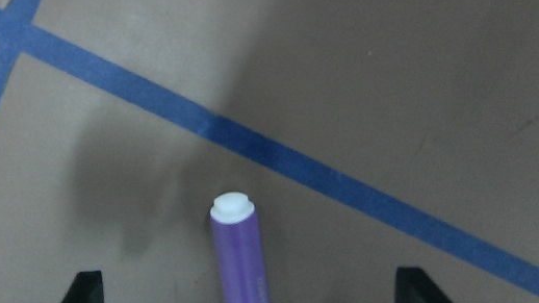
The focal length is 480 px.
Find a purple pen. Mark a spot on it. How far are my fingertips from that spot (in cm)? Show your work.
Where the fingertips would meet: at (246, 280), depth ≈ 16.0 cm
Purple pen: at (234, 224), depth ≈ 15.5 cm
Forward = object depth − fingertip depth = 15.5 − 16.0 = -0.5 cm
Right of the fingertips ≈ -0.4 cm
Down from the fingertips ≈ -2.0 cm
Total distance = √(forward² + right² + down²) = √((-0.5)² + (-0.4)² + (-2.0)²) = 2.1 cm
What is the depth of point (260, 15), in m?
0.15
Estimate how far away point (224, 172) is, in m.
0.16
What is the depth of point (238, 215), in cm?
15.6
